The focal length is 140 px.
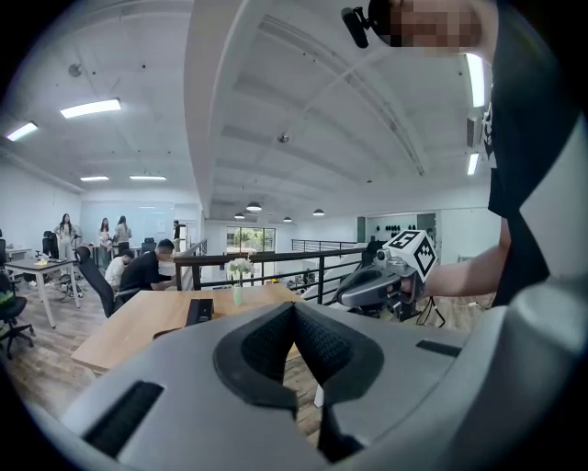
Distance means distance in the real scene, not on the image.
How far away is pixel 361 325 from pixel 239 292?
2.920ft

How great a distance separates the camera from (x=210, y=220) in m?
6.819

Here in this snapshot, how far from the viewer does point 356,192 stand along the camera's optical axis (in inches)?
227.01

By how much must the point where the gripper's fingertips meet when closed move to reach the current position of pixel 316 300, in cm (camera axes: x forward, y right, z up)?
(169.5, 32.3, -84.7)

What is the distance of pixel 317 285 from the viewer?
1.823 m

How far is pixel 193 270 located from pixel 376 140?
4.369 m

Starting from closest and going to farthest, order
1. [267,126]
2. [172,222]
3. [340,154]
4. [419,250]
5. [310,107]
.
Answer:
[419,250] → [310,107] → [267,126] → [340,154] → [172,222]

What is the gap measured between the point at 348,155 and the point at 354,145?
0.494 meters

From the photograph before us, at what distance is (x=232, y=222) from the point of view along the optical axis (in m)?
7.167

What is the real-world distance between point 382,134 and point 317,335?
4.074 m

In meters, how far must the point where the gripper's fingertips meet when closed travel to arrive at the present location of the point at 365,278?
0.195

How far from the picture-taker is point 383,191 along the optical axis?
496.0cm

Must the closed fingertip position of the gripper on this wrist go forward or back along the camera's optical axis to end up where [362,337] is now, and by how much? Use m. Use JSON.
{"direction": "back", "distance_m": 0.055}

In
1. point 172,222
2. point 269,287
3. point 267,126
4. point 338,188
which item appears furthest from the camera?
point 338,188

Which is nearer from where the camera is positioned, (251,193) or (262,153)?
(262,153)

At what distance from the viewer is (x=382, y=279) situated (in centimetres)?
20.3

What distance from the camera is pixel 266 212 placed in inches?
290.55

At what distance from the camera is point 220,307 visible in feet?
2.431

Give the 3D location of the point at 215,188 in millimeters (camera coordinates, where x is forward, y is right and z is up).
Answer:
(5484, -3386, 2080)

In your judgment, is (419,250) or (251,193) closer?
(419,250)

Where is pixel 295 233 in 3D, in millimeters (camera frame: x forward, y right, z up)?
(7514, 152, 118)

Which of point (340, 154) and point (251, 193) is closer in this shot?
point (340, 154)

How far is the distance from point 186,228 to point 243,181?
3107 mm

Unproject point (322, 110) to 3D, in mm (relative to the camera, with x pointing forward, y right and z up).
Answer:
(2189, 587, 2483)

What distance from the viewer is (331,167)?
4.330 metres

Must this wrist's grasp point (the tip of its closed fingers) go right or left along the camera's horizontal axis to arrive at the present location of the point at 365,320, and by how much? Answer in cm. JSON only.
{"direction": "right", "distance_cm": 3.4}

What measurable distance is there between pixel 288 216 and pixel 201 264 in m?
6.649
